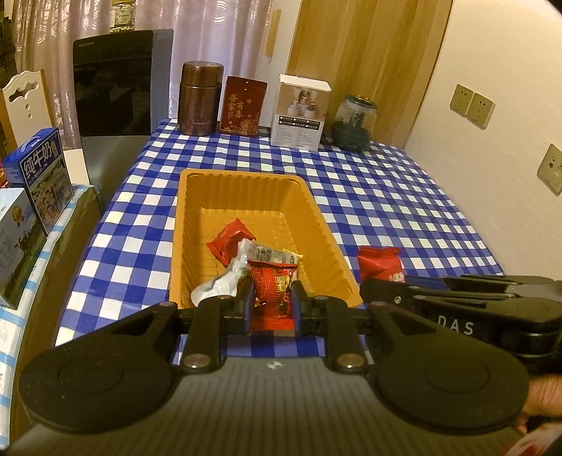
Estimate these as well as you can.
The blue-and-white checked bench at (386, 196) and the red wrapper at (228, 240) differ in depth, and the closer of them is the red wrapper.
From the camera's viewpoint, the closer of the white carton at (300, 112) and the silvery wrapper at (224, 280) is the silvery wrapper.
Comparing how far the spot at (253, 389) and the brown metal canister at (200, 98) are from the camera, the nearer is the spot at (253, 389).
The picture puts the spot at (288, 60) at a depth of 66 centimeters.
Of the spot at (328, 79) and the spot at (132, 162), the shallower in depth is the spot at (328, 79).
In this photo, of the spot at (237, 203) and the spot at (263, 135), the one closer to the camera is the spot at (237, 203).
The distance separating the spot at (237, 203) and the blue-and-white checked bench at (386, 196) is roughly 37 centimeters.
